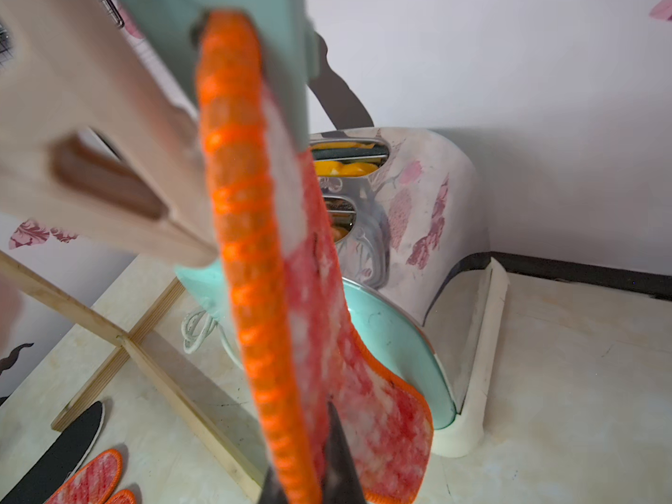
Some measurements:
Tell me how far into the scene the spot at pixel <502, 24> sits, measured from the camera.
9.6 in
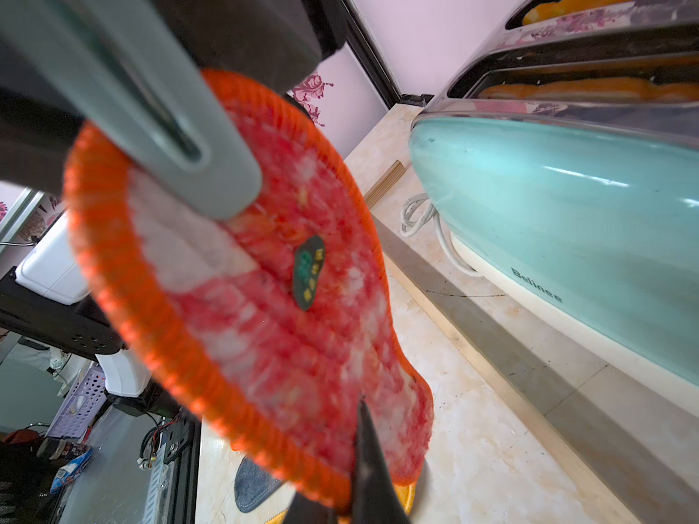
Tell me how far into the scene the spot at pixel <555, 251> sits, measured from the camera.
7.2 in
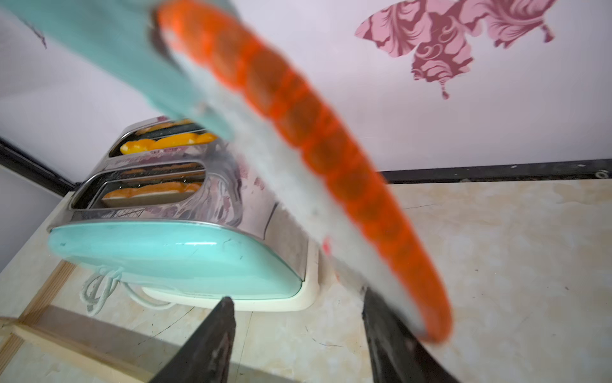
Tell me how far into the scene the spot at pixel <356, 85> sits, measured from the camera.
11.2 in
